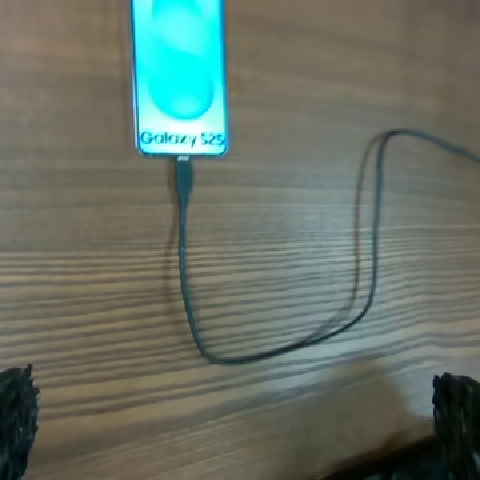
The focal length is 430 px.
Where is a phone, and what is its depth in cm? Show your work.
Location: (178, 26)
Edge pixels: (134, 78), (224, 78)
Span in pixels = 224 - 134 = 90 px
Physical span ~ 6.8 cm
Depth = focal length * physical span / span in pixels = 430 * 6.8 / 90 = 32.5 cm
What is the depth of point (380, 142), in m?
0.411
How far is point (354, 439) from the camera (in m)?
0.416
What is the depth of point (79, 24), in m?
0.291
